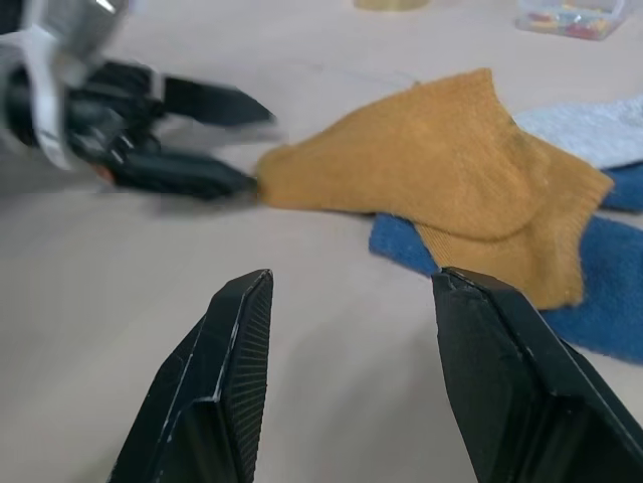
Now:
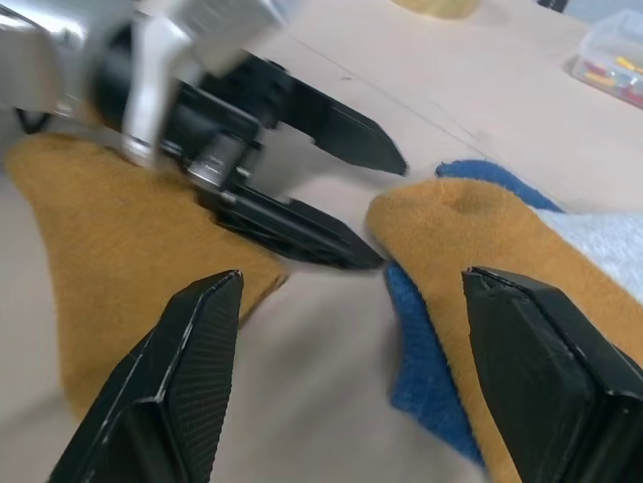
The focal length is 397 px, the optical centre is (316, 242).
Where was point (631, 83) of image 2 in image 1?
[575, 21]
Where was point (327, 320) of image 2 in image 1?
[312, 214]
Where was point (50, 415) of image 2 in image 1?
[120, 289]
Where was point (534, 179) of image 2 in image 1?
hidden
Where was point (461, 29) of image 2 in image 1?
[418, 15]
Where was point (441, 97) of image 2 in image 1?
[401, 64]
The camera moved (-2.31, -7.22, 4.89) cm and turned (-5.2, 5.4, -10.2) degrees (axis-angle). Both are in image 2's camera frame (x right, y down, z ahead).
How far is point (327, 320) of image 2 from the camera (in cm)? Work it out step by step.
Match in image 1: (312, 214)
Lens distortion: small
Without the rotation = (312, 214) rotated by (5.2, -5.4, 10.2) degrees = (283, 174)
Parallax in y = 174 - 320 = -146 px
Pixels from centre = 174 - 242 = -68 px
Depth = (focal length * move down - pixels from centre * move ahead) / parallax = (397 * (-7.22) - (-68) * 4.89) / (-146) = (-2866.34 - (-332.52)) / (-146) = -2533.82 / (-146) = 17.4 cm
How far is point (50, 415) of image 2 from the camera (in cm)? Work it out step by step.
Match in image 1: (120, 289)
Lens distortion: small
Without the rotation = (120, 289) rotated by (5.2, -5.4, 10.2) degrees = (69, 214)
Parallax in y = 214 - 415 = -201 px
Pixels from centre = 214 - 242 = -28 px
Depth = (focal length * move down - pixels from centre * move ahead) / parallax = (397 * (-7.22) - (-28) * 4.89) / (-201) = (-2866.34 - (-136.92)) / (-201) = -2729.42 / (-201) = 13.6 cm
